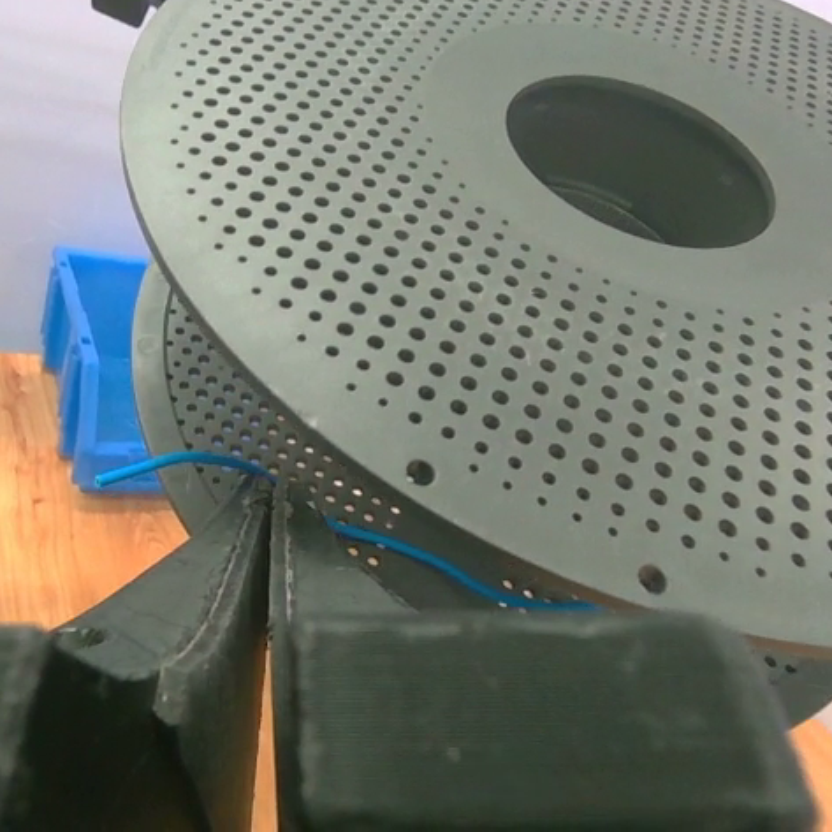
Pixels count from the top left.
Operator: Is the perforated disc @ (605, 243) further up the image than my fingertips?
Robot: yes
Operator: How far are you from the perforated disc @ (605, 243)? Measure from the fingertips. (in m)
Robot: 0.076 m
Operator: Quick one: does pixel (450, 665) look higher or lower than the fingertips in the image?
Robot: lower
